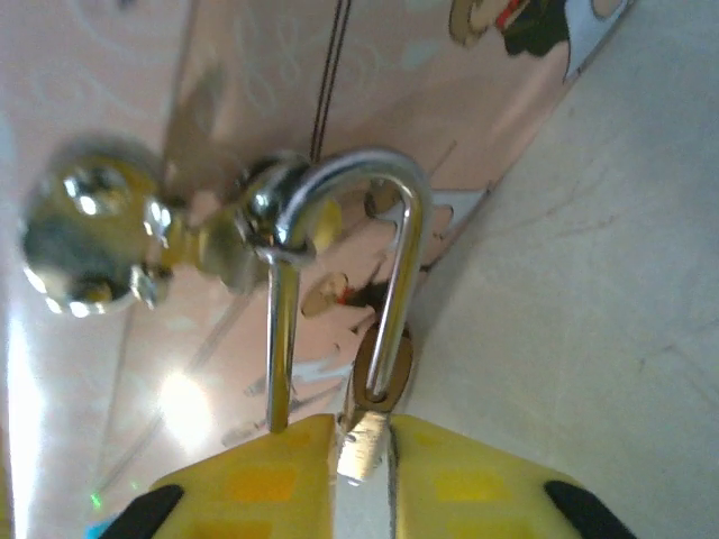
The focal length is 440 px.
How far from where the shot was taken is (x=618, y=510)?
0.082m

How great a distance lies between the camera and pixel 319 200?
0.183ft

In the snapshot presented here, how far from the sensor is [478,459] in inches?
2.78

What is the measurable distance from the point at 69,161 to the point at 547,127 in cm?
8.0

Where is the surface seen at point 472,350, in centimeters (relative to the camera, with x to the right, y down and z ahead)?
(2.8, 1.9, 10.3)

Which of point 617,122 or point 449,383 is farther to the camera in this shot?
point 449,383

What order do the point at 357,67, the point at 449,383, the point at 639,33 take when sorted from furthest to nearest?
1. the point at 449,383
2. the point at 639,33
3. the point at 357,67

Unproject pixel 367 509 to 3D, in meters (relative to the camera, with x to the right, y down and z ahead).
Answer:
(0.004, 0.075, 0.138)

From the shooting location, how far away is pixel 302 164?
54 mm

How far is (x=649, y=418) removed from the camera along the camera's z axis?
77 millimetres

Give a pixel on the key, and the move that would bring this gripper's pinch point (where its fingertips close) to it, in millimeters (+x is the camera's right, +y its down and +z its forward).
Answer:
(362, 451), offset (0, 9, 15)

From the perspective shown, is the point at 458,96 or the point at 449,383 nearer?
the point at 458,96

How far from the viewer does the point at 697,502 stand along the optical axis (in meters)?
0.073

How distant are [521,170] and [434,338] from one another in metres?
0.046

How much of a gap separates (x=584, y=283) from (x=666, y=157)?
2.5cm

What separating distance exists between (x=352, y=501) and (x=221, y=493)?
0.094m

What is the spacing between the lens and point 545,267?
0.088 meters

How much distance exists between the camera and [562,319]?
87 mm
